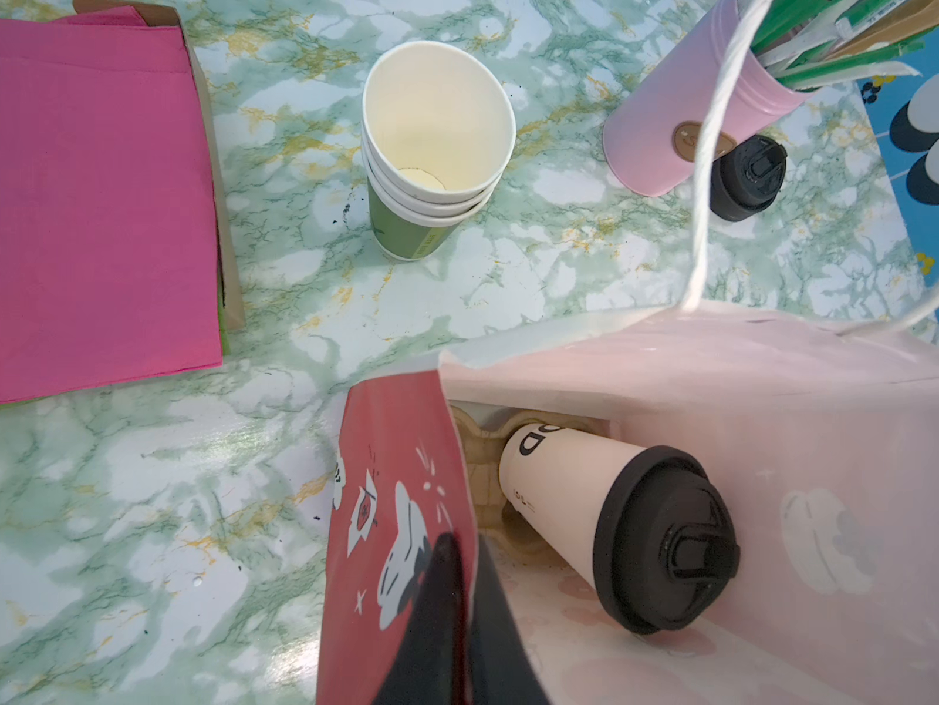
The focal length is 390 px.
lateral gap from the fingertips to the paper cup at <439, 118> = 0.8 cm left
TCP approach offset of the paper cup at <439, 118> = 22.2 cm
